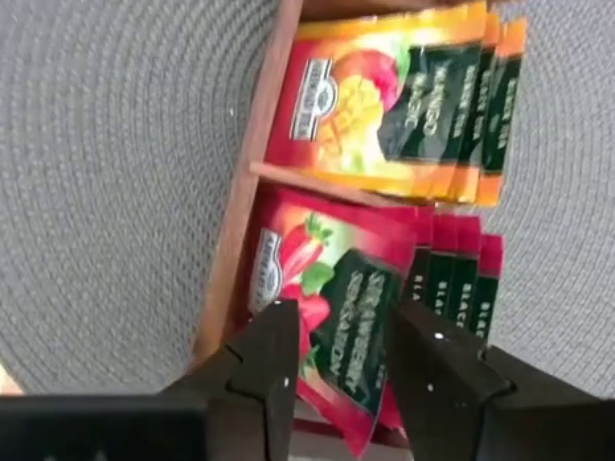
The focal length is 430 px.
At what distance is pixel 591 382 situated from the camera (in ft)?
0.707

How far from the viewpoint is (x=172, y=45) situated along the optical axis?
182 mm

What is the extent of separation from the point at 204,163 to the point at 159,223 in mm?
31

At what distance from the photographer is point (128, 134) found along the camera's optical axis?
0.569ft

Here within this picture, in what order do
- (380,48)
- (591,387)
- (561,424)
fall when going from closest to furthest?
(561,424)
(380,48)
(591,387)

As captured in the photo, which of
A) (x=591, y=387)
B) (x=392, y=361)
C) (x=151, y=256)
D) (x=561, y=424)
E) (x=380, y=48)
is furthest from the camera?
(x=591, y=387)

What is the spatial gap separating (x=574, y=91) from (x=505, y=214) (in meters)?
0.080

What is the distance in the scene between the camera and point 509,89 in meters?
0.140

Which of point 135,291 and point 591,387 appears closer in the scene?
point 135,291

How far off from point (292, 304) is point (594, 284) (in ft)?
0.634

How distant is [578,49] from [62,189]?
0.262 metres

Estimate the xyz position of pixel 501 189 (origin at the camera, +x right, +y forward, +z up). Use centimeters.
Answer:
(9.7, 21.6, 2.0)

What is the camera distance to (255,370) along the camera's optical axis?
66 millimetres

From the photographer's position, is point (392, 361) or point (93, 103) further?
point (93, 103)

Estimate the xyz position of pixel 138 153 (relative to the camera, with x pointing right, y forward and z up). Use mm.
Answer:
(-68, 173, 31)

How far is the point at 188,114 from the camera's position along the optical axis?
18.0 cm

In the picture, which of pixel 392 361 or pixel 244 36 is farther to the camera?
pixel 244 36

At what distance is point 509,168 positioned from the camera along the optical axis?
0.218 metres

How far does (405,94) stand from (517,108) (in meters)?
0.110

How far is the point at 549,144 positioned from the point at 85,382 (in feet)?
0.790

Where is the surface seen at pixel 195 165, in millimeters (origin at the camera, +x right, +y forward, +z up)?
(-46, 177, 27)

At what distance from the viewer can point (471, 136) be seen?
13.5 cm

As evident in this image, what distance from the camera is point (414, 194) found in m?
0.137
